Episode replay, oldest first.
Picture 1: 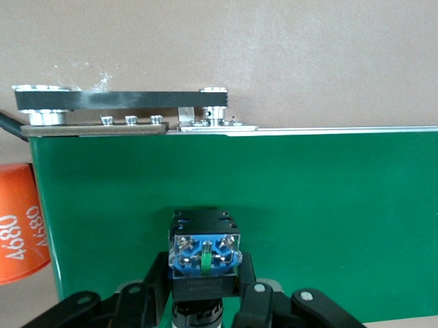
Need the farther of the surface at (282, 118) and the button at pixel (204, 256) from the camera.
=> The surface at (282, 118)
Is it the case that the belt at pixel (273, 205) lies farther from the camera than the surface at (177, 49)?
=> No
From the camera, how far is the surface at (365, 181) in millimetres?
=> Approx. 175 mm
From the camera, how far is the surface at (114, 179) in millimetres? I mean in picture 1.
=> Approx. 158 mm
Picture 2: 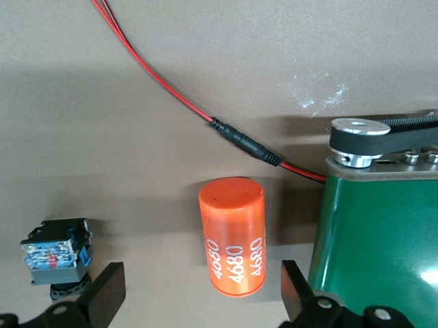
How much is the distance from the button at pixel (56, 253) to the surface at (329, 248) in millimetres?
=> Approx. 188 mm
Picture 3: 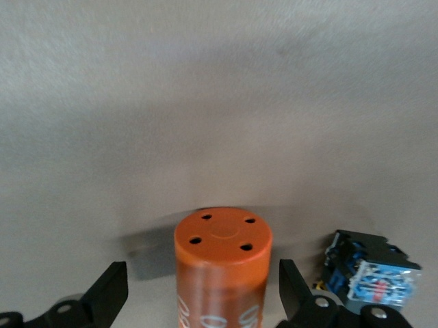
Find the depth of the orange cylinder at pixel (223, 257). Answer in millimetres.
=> Approx. 111 mm
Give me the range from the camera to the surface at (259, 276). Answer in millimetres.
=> Approx. 115 mm
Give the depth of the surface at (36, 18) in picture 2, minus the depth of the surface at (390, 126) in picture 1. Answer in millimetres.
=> -89 mm
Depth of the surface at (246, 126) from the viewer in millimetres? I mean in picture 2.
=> Approx. 193 mm
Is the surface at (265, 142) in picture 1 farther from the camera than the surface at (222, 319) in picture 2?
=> No
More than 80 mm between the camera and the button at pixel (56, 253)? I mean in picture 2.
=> Yes
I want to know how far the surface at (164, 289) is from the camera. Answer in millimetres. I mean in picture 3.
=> Approx. 161 mm
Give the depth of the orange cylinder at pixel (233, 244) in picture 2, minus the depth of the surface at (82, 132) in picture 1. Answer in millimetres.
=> 30 mm
